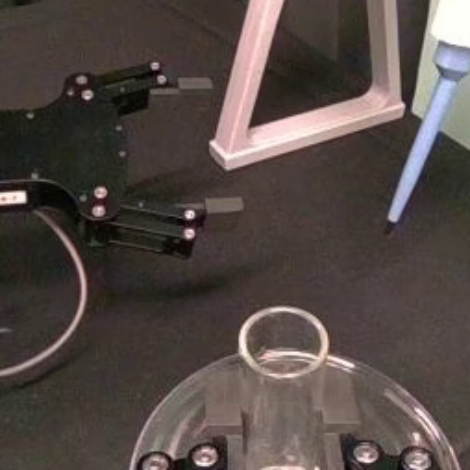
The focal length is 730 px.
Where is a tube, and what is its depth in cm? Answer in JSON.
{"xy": [274, 424], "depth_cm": 15.2}
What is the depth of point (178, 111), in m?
0.590
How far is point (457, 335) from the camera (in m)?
0.404
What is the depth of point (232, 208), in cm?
34.7
